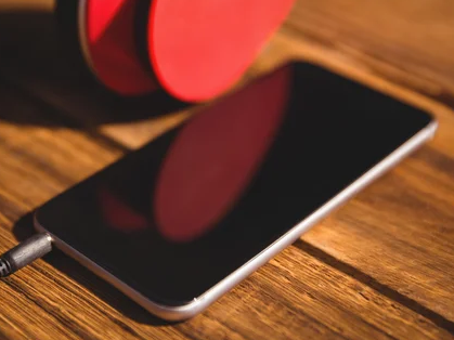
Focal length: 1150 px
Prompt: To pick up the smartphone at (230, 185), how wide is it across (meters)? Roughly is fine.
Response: approx. 0.06 meters

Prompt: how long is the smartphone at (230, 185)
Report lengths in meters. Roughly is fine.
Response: approx. 0.13 meters

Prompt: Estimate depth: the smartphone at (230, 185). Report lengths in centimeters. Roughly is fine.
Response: approx. 40 centimeters

